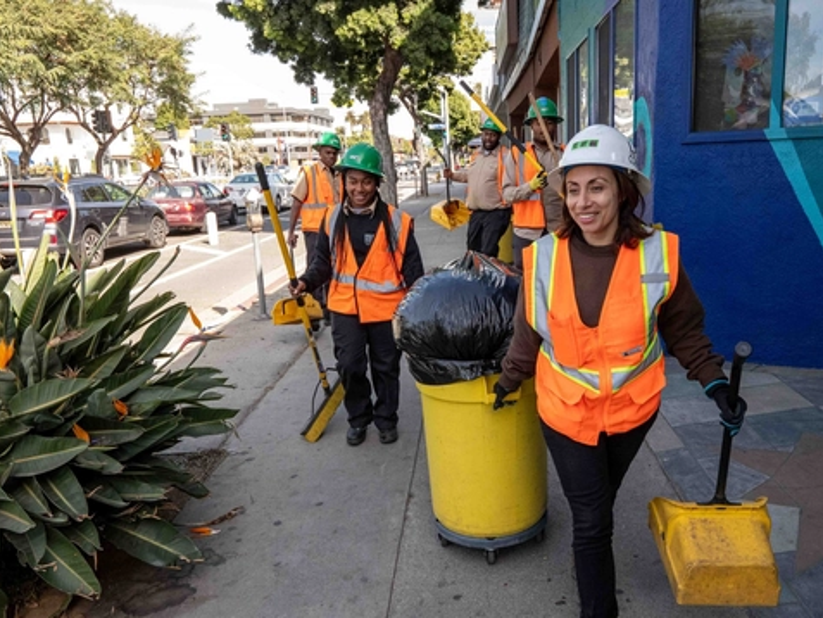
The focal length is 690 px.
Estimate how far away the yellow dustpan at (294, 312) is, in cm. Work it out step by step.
Edge pixels: (270, 315), (322, 310)
Physical size ≈ 32.8 cm
Size in pixels = √((322 − 270)² + (315 − 310)²) = 52 px
Distance = focal length × physical size / size in pixels = 690 × 32.8 / 52 = 435.2 cm
